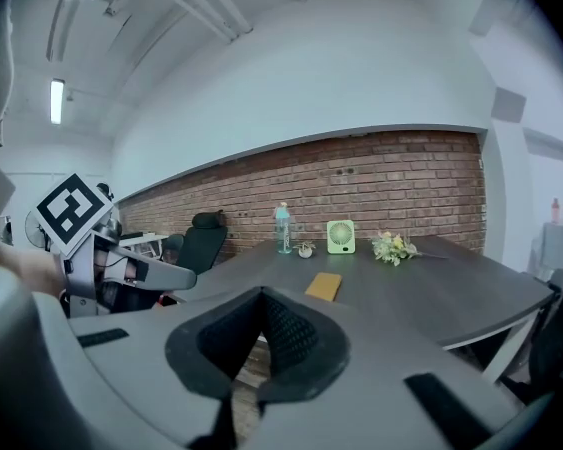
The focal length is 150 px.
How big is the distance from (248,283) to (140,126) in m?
2.89

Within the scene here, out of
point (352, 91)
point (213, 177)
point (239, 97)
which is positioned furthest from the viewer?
point (213, 177)

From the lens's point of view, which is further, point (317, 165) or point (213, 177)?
point (213, 177)

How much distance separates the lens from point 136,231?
2063 mm

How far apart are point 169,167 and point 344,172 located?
5.480 feet

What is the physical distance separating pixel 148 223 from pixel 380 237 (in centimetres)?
276.9

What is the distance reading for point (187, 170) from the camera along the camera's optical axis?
3.973 feet

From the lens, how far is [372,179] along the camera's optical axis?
86.6 centimetres

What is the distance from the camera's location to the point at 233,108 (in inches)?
37.65

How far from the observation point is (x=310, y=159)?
0.97 m

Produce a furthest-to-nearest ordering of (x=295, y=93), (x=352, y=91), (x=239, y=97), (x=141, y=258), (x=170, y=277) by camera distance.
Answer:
(x=239, y=97) > (x=295, y=93) > (x=352, y=91) > (x=170, y=277) > (x=141, y=258)

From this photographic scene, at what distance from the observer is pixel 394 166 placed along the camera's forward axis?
0.81m

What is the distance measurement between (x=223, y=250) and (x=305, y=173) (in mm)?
979

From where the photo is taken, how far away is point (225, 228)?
109.1 cm

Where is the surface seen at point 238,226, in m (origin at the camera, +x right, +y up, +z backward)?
(-0.363, -0.015, -1.241)

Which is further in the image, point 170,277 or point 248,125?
point 248,125

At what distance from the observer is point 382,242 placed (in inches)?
23.14

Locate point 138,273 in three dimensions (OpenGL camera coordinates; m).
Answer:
(-0.142, -0.052, -0.111)

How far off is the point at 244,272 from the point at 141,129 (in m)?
2.71

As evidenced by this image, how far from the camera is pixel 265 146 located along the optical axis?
940 millimetres

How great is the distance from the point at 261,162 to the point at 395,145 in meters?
0.94

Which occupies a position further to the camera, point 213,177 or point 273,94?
point 213,177

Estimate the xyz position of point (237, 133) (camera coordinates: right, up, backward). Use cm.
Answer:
(-31.8, 68.2, -97.6)
